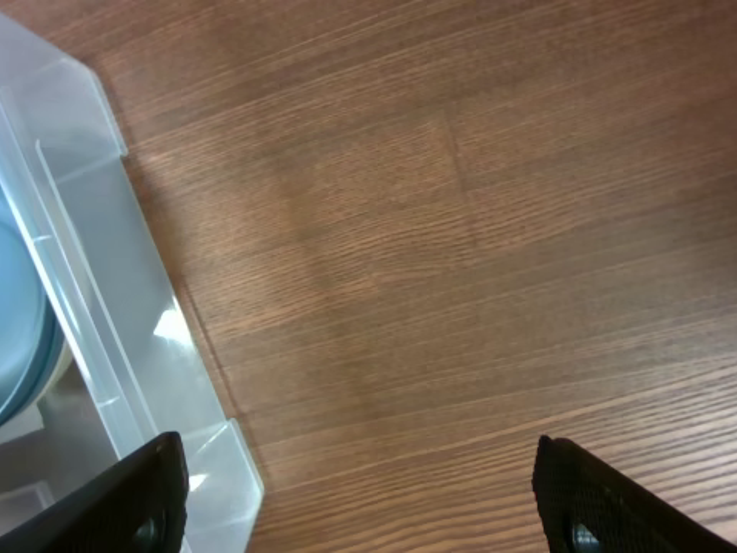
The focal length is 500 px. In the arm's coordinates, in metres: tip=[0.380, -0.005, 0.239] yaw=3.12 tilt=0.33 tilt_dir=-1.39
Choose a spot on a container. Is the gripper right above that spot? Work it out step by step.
Container: pixel (3, 91)
Where the gripper would land: (399, 287)
Error right in the image ≈ -0.177 m
Error up in the image ≈ 0.102 m
Image right, in the arm's axes = (cos(yaw), sin(yaw)) = (cos(3.12), sin(3.12)) = (-1.000, 0.022)
Image up, in the arm's axes = (-sin(yaw), cos(yaw)) = (-0.022, -1.000)
Move = error right × image right + error up × image up = -0.177 × (-1.000, 0.022) + 0.102 × (-0.022, -1.000) = (0.175, -0.106) m
Goal = tip + move = (0.380, -0.005) + (0.175, -0.106) = (0.555, -0.111) m
Length of the move = √(0.175² + (-0.106)²) = 0.205 m
Lined up (within 0.02 m)? 0.205 ≥ 0.02, so no
